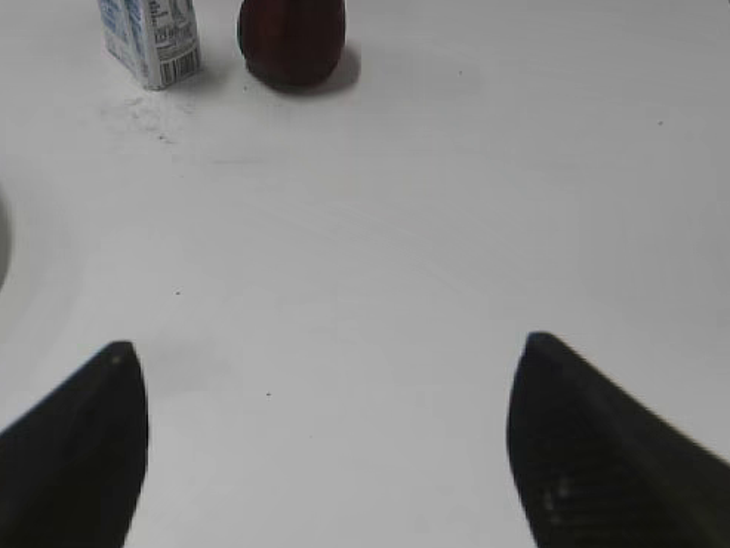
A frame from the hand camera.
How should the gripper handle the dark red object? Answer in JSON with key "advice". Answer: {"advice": "Grip its rounded sides gently but securely so it doesn't slip or roll."}
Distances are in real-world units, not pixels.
Compute the norm of the vector from the spot at pixel (332, 142) to the spot at pixel (564, 182). Roughly is fine. Answer: 15 cm
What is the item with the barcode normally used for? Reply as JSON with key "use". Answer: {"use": "packaging and holding a product"}
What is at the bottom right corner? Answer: a dark gripper finger
